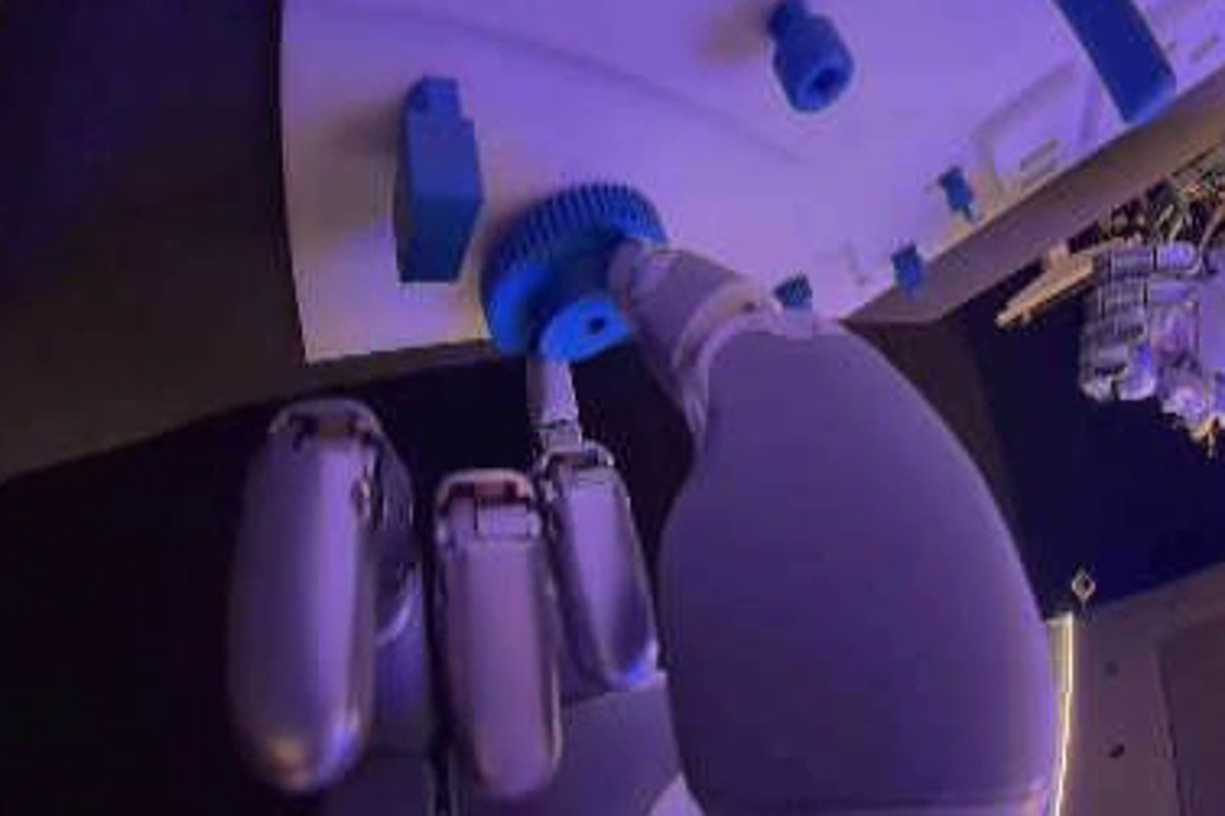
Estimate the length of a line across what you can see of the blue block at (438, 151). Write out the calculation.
Actual size ≈ 3.1 cm
Edges: (438, 79), (438, 284)
Size in the image = 284 - 79 = 205 px
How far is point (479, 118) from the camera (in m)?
0.075
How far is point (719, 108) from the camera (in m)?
0.087
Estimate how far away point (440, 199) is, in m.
0.059
